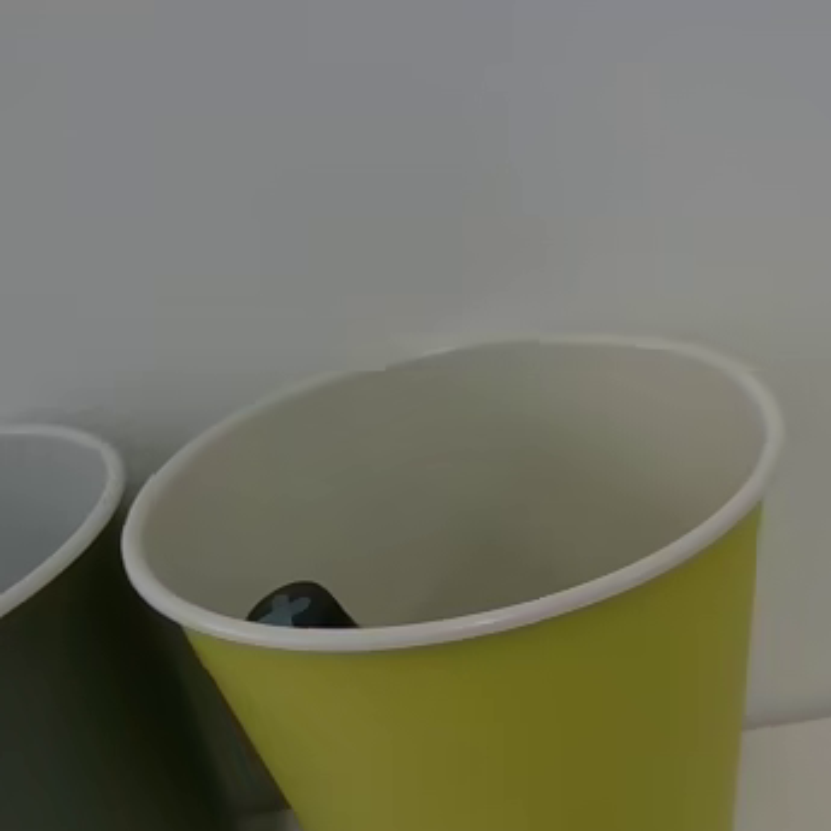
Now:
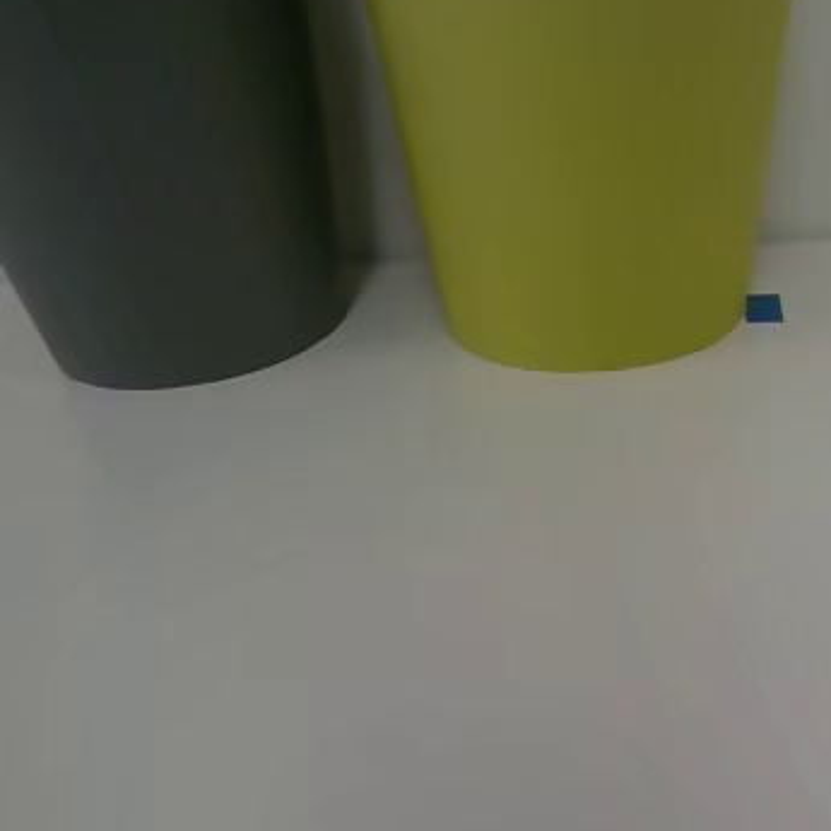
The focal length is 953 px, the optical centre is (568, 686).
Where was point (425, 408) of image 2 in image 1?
out of view
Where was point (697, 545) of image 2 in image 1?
out of view
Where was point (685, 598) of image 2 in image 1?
out of view
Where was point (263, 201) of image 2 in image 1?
out of view
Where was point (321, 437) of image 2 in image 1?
out of view
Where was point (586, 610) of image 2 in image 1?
out of view
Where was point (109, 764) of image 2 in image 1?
out of view
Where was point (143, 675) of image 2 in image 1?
out of view
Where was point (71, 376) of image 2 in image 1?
out of view
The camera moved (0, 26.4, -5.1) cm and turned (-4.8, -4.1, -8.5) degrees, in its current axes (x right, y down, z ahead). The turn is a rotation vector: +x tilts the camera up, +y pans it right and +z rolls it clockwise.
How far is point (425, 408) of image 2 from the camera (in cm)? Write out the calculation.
In image 1: out of view, so can't triangulate
Estimated depth: about 42.6 cm
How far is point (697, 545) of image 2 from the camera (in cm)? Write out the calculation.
In image 1: out of view, so can't triangulate
Estimated depth: about 32.9 cm
